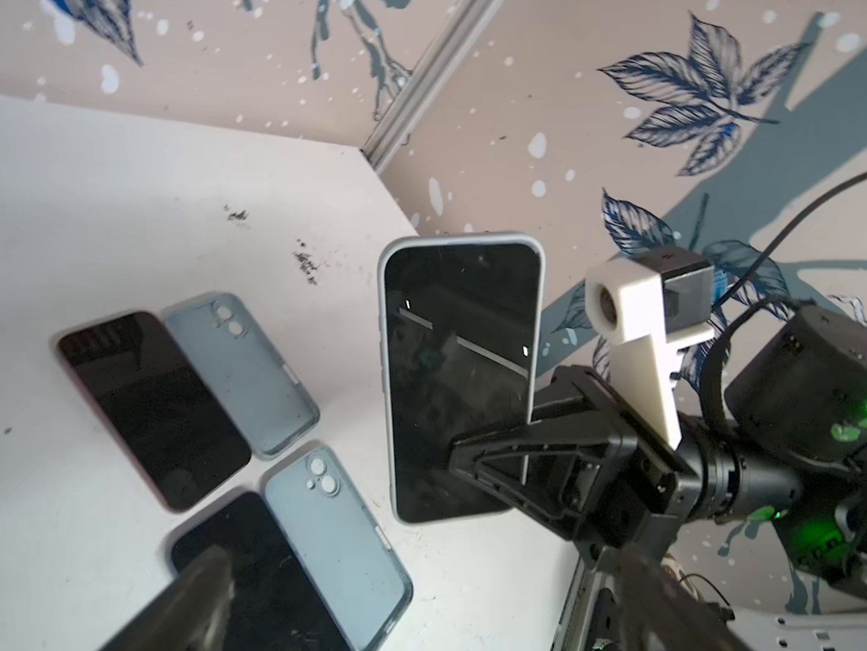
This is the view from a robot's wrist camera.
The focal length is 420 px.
**Would a person facing the camera need to reach to their left to get the black phone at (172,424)?**
no

**If this photo were printed on thin paper and viewed from the front, which side would the black phone be on, left or right?**
left

